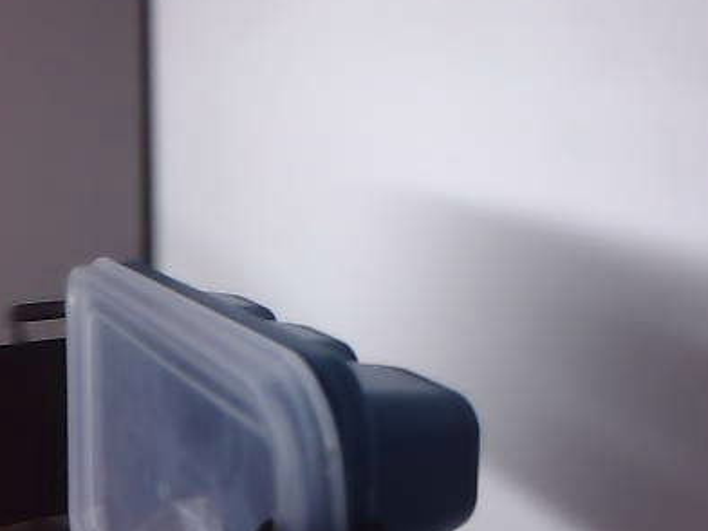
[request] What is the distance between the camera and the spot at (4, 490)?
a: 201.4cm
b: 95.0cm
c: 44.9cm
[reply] a
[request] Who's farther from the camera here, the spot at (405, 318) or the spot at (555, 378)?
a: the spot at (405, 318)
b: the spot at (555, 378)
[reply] a
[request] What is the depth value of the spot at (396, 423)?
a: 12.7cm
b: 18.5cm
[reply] a
